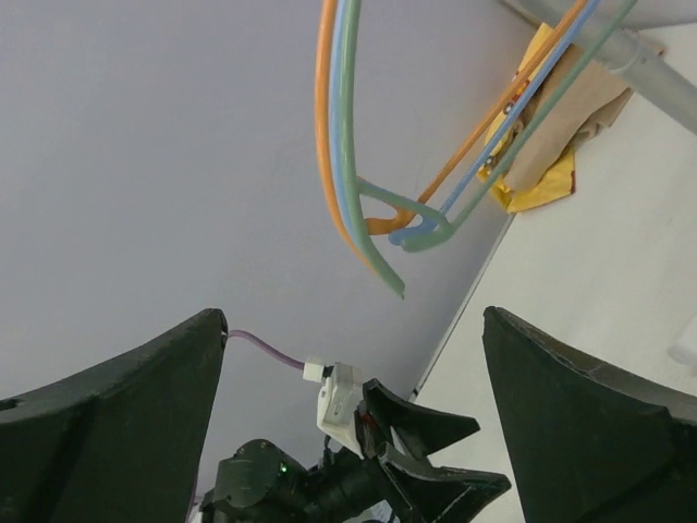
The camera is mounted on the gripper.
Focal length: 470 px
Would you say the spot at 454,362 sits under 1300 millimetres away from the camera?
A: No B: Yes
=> B
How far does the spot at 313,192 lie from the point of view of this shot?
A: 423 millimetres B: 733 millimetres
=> B
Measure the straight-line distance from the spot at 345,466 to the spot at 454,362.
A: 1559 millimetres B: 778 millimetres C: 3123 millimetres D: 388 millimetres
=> D
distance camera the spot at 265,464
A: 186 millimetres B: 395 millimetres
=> B
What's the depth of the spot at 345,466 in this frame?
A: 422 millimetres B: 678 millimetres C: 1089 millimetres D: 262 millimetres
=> A
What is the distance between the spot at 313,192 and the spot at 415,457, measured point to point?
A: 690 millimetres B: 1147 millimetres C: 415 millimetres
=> C
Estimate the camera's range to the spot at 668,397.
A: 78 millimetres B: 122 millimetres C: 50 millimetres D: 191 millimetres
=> A
